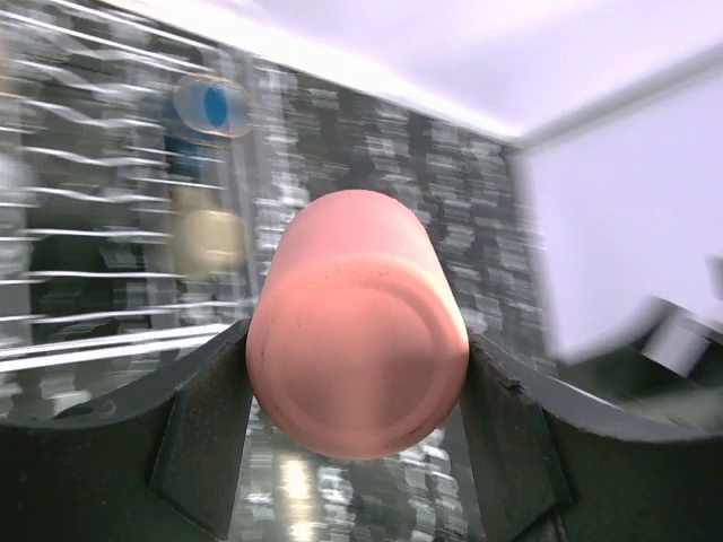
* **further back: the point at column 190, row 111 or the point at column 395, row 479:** the point at column 395, row 479
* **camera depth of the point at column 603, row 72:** 751 mm
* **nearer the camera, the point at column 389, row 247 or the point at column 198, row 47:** the point at column 389, row 247
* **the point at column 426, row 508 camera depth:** 580 mm
